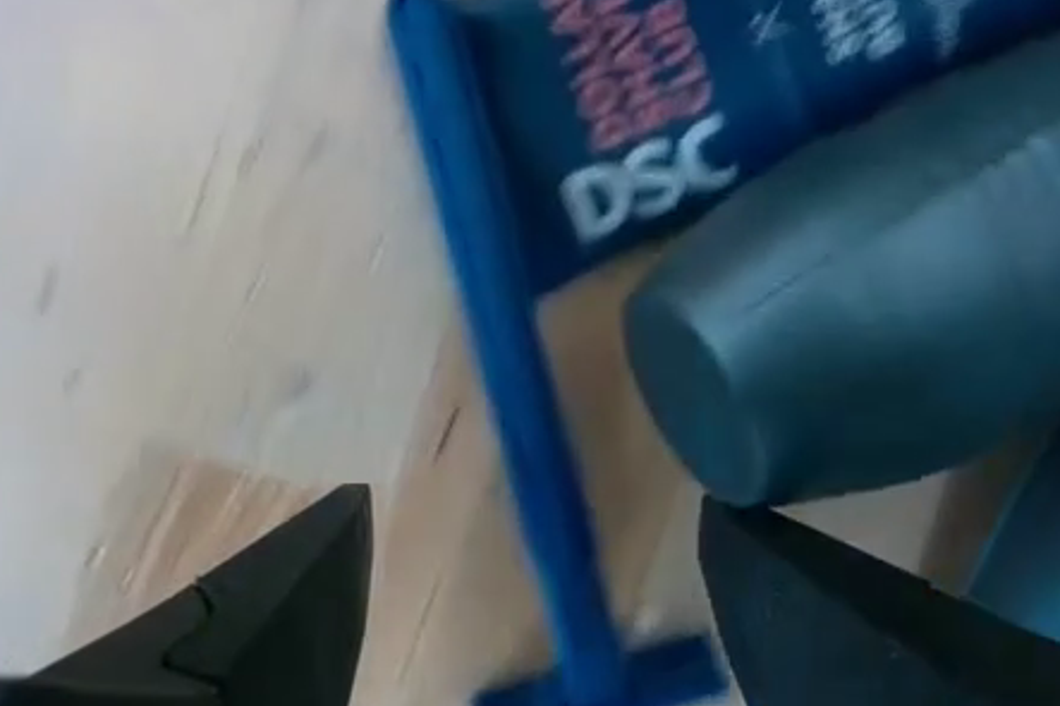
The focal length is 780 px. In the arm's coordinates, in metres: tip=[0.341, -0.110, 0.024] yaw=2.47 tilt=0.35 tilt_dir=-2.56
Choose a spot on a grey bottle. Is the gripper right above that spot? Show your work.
Grey bottle: pixel (896, 307)
Where the gripper would land: (537, 517)
Error right in the image: about 0.035 m
Error up in the image: about 0.028 m
Image right, in the arm's axes = (cos(yaw), sin(yaw)) = (cos(2.47), sin(2.47)) = (-0.783, 0.622)
Image up, in the arm's axes = (-sin(yaw), cos(yaw)) = (-0.622, -0.783)
Move = error right * image right + error up * image up = 0.035 * (-0.783, 0.622) + 0.028 * (-0.622, -0.783) = (-0.045, 0.000) m
New position = tip + move = (0.341, -0.110) + (-0.045, 0.000) = (0.296, -0.110) m
Distance to move = sqrt((-0.045)^2 + 0.000^2) = 0.045 m
Lined up (within 0.02 m)? 0.045 >= 0.02, so no
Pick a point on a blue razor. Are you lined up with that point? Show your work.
Blue razor: pixel (510, 403)
Where the gripper would land: (537, 517)
Error right in the image: about -0.004 m
Error up in the image: about 0.018 m
Image right, in the arm's axes = (cos(yaw), sin(yaw)) = (cos(2.47), sin(2.47)) = (-0.783, 0.622)
Image up, in the arm's axes = (-sin(yaw), cos(yaw)) = (-0.622, -0.783)
Move = error right * image right + error up * image up = -0.004 * (-0.783, 0.622) + 0.018 * (-0.622, -0.783) = (-0.008, -0.017) m
New position = tip + move = (0.341, -0.110) + (-0.008, -0.017) = (0.333, -0.127) m
Distance to move = sqrt((-0.008)^2 + (-0.017)^2) = 0.019 m
Lined up (within 0.02 m)? 0.019 < 0.02, so yes
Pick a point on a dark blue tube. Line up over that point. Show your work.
Dark blue tube: pixel (771, 56)
Where the gripper would land: (537, 517)
Error right in the image: about 0.030 m
Error up in the image: about 0.063 m
Image right, in the arm's axes = (cos(yaw), sin(yaw)) = (cos(2.47), sin(2.47)) = (-0.783, 0.622)
Image up, in the arm's axes = (-sin(yaw), cos(yaw)) = (-0.622, -0.783)
Move = error right * image right + error up * image up = 0.030 * (-0.783, 0.622) + 0.063 * (-0.622, -0.783) = (-0.063, -0.031) m
New position = tip + move = (0.341, -0.110) + (-0.063, -0.031) = (0.278, -0.141) m
Distance to move = sqrt((-0.063)^2 + (-0.031)^2) = 0.070 m
Lined up before moving (within 0.02 m)? 0.070 >= 0.02, so no
